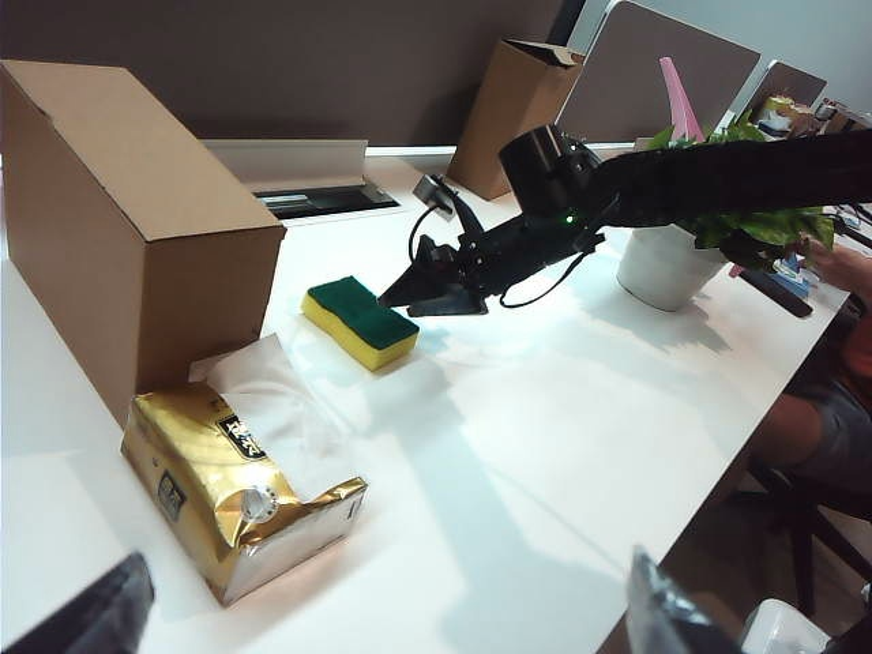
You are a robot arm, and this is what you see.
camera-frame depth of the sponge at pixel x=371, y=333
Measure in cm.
60.1 cm
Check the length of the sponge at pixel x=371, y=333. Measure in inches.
4.4 in
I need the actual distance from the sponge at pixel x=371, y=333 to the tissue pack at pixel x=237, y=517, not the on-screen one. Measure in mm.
264 mm
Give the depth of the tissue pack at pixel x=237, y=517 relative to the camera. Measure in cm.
36.4 cm
